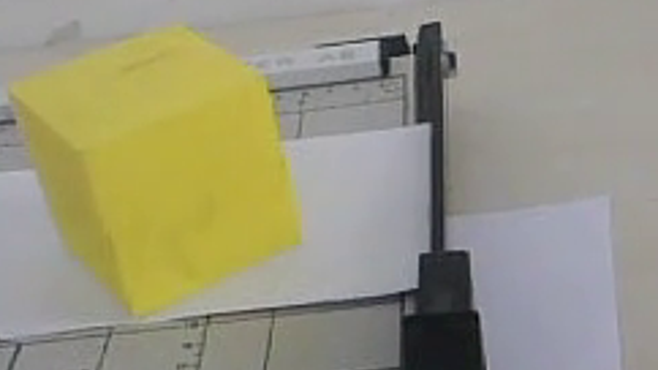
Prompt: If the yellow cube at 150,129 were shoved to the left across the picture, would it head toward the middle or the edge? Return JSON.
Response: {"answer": "the edge"}

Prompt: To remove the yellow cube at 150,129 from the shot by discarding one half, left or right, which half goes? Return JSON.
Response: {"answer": "left"}

